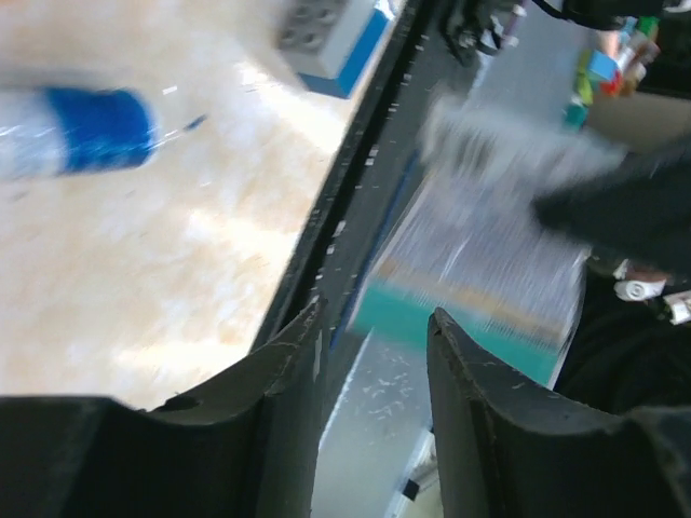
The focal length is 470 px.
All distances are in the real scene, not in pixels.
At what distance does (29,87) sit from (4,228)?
0.055 metres

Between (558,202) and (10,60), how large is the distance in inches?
7.77

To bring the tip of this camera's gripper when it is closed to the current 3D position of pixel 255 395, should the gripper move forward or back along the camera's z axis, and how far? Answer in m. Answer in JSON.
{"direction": "back", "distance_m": 0.070}

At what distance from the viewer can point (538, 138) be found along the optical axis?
0.494ft

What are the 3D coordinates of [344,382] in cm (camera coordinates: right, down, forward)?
(0.0, 12.6, 47.6)

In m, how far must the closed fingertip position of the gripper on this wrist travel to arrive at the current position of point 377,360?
0.385

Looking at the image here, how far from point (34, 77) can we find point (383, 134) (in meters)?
0.249

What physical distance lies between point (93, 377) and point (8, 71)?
5.86 inches

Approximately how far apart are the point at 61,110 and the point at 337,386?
35.9cm

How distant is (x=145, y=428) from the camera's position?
0.133ft

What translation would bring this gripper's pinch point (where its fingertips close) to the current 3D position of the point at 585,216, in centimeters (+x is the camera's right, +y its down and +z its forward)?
(6.7, -3.3, -0.5)

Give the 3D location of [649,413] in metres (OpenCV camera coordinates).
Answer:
(0.022, 0.011, 0.032)

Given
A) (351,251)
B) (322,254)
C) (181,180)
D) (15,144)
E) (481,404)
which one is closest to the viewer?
(481,404)

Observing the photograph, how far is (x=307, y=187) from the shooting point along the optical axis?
328 mm

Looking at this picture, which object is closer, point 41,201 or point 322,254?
point 41,201

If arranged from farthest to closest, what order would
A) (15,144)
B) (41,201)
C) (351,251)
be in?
(351,251), (41,201), (15,144)

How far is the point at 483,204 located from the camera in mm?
161

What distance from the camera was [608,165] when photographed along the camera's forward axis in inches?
5.53

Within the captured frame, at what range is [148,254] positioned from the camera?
0.247m

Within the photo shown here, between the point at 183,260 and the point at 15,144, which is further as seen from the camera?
the point at 183,260

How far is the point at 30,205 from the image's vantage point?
195 millimetres

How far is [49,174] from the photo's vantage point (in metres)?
0.172

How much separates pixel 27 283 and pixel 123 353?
68 mm

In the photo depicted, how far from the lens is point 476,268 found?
16.7 cm

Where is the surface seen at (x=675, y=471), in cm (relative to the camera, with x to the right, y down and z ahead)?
(2.2, 1.4, 3.0)

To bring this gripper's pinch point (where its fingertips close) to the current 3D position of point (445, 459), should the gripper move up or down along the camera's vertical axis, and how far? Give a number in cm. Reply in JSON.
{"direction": "down", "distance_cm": 2.5}
